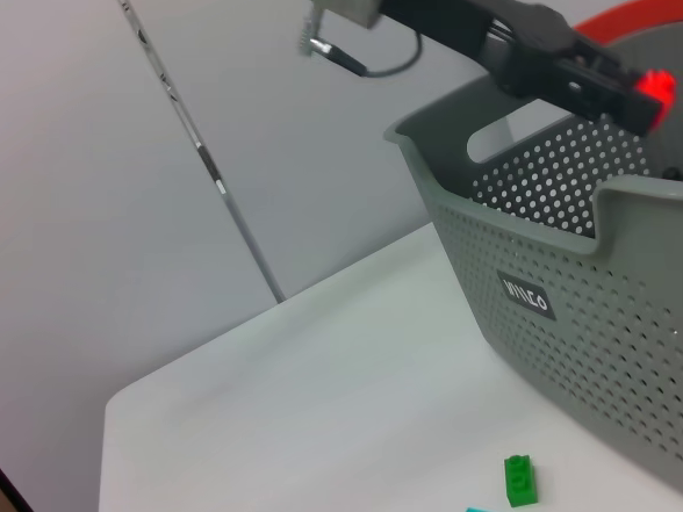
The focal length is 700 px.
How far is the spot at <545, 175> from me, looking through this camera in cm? ~58.9 centimetres
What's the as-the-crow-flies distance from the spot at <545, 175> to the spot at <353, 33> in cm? ~30.2 centimetres
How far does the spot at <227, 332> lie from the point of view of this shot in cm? ~83.5 centimetres
